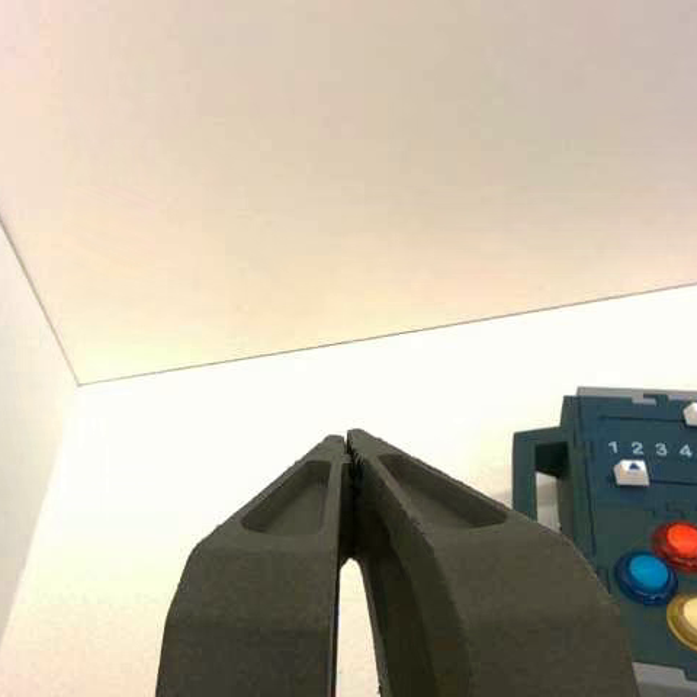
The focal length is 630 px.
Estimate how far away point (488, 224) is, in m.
0.625
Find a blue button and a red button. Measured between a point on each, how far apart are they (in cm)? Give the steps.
Blue button: pixel (646, 580), depth ≈ 35.2 cm
Red button: pixel (684, 548), depth ≈ 36.3 cm
Gap across the image ≈ 3.2 cm
Depth gap = 36.3 - 35.2 = 1.1 cm
Straight-line distance = √(gap across the image² + depth gap²) = √(3.2² + 1.1²) = 3.4 cm
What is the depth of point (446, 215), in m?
0.618
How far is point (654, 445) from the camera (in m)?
0.428
